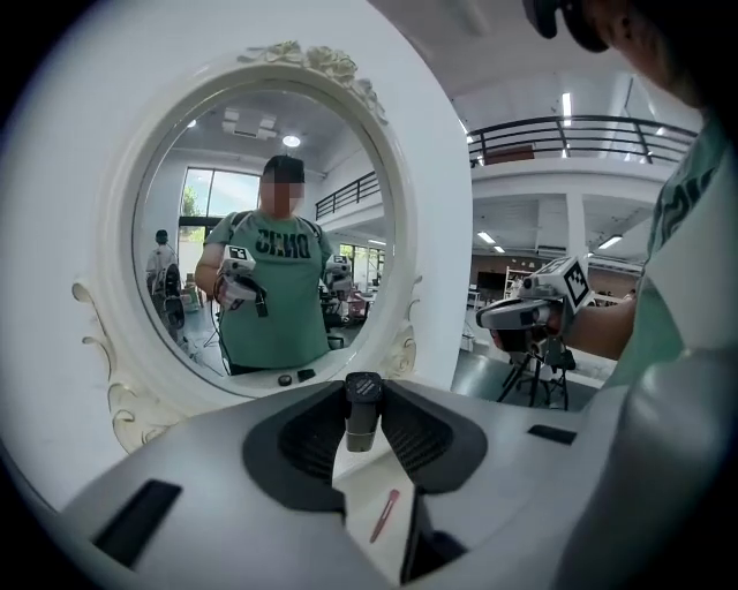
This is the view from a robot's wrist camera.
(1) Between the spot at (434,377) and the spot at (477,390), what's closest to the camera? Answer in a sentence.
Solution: It looks like the spot at (434,377) is nearer.
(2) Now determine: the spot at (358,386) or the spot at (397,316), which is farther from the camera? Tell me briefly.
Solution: Farther: the spot at (397,316)
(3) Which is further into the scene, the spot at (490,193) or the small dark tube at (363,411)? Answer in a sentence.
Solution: The more distant is the spot at (490,193).
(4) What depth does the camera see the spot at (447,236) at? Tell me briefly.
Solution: Depth: 596 mm.
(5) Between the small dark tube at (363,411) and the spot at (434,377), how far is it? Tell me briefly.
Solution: Just about 771 mm.
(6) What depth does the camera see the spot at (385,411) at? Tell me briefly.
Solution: 101 mm from the camera.
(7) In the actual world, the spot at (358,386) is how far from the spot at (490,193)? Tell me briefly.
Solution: roughly 3177 mm
